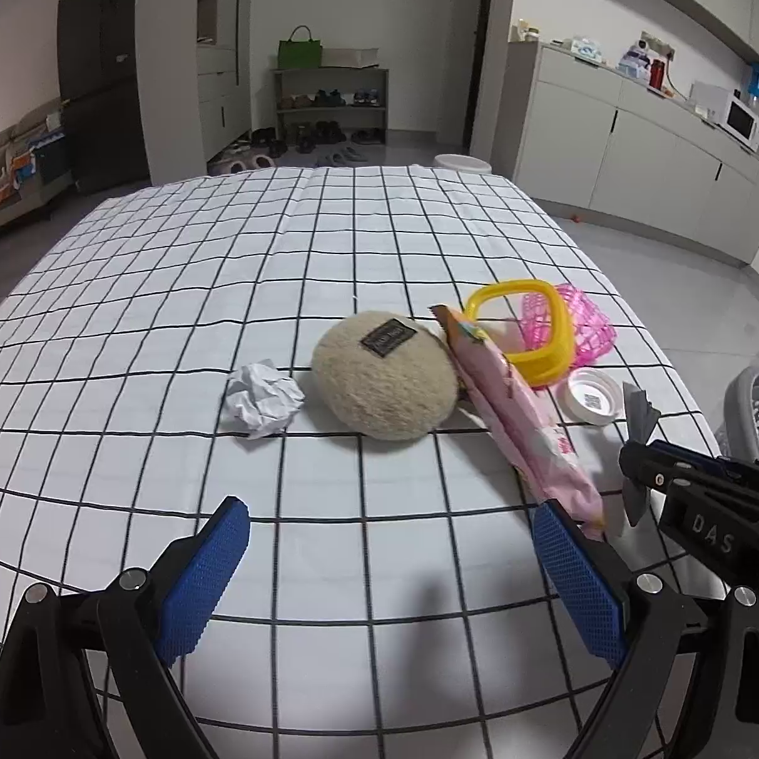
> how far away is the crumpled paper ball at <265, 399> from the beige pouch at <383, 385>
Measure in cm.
Close to 5.8 centimetres.
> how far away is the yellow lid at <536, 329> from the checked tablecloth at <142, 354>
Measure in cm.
Close to 26.8 centimetres.
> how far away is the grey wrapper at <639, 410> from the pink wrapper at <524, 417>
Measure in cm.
Close to 7.5 centimetres.
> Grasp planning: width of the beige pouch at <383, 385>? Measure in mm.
Just about 72 millimetres.
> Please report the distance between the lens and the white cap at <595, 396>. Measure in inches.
Around 8.8 inches.
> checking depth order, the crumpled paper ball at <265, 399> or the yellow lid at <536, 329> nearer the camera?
The crumpled paper ball is in front.
